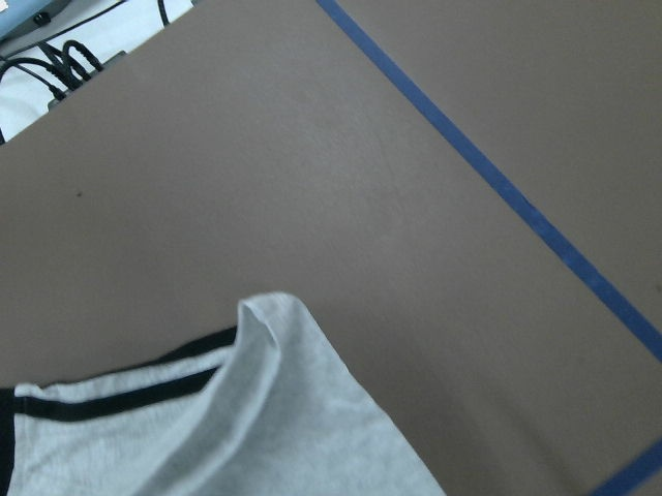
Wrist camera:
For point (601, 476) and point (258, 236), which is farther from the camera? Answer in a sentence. I think point (258, 236).
